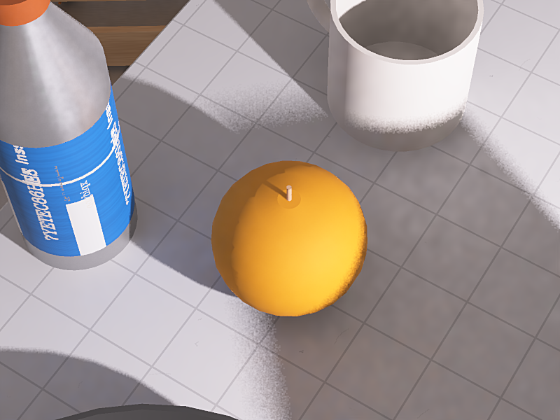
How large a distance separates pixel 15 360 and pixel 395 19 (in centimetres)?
29.9

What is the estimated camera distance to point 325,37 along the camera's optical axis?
73.6 cm

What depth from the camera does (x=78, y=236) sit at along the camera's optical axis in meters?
0.619

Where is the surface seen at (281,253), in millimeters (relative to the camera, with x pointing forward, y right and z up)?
(574, 1, -21)

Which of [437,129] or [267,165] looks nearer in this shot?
[267,165]

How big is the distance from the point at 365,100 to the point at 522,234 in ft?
0.377

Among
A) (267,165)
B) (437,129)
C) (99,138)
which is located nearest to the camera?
(99,138)

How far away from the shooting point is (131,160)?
2.253 feet

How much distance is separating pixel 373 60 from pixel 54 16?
0.182 m

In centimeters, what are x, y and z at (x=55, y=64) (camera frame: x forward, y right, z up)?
(52.6, -10.0, 6.5)

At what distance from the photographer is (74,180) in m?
0.578

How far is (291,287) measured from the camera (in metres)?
0.580

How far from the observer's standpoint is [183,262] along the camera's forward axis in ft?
2.130

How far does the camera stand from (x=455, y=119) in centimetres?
68.7

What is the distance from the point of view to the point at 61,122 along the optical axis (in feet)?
1.771

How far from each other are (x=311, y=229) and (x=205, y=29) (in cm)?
21.5

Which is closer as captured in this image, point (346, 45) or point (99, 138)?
point (99, 138)

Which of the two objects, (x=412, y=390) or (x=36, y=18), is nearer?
(x=36, y=18)

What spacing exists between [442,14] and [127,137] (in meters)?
0.199

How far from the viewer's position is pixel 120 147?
602 millimetres

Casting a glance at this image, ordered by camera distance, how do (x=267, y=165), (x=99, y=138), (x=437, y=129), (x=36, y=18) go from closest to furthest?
(x=36, y=18), (x=99, y=138), (x=267, y=165), (x=437, y=129)

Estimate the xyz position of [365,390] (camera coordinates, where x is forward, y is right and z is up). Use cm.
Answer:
(60.7, 4.4, -9.3)

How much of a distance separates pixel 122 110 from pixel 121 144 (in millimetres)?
107
